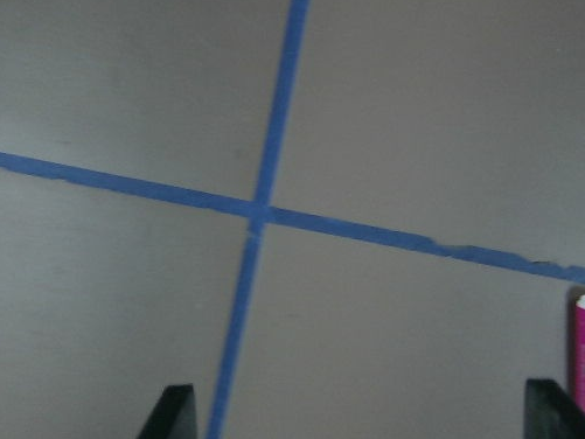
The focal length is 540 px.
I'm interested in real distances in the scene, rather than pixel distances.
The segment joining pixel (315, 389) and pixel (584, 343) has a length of 6.5 in.
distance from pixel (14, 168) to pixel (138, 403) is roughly 6.4 in
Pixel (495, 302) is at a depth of 12.8 in.
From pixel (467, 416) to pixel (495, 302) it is 3.1 in.
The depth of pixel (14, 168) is 12.6 in.
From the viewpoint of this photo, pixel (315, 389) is 13.6 in away.
